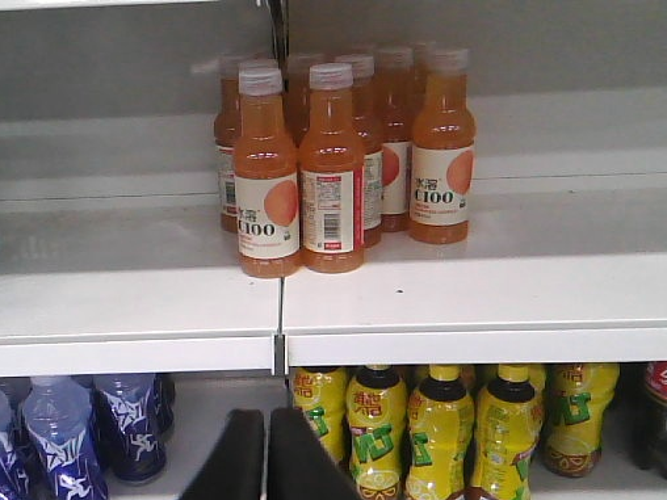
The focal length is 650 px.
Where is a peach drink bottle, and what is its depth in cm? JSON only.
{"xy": [330, 147], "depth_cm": 60.5}
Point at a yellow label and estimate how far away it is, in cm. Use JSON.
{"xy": [374, 410], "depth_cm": 69.5}
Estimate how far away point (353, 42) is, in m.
0.782
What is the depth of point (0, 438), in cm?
71.0
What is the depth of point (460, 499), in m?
0.718
